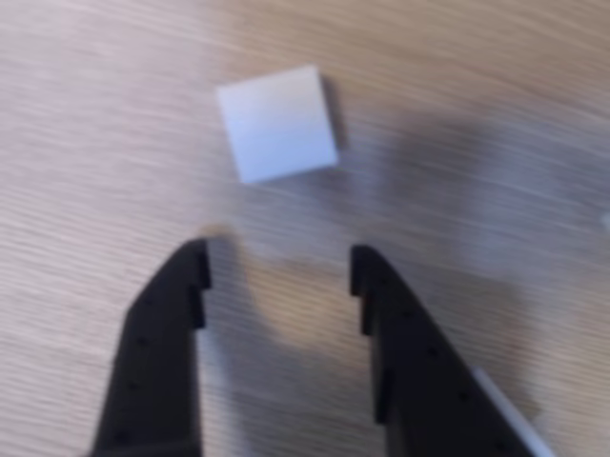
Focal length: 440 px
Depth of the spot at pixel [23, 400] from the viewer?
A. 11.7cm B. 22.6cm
A. 11.7cm
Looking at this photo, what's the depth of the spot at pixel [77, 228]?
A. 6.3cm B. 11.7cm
B. 11.7cm
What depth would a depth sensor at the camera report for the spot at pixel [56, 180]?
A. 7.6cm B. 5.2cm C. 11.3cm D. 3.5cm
C. 11.3cm
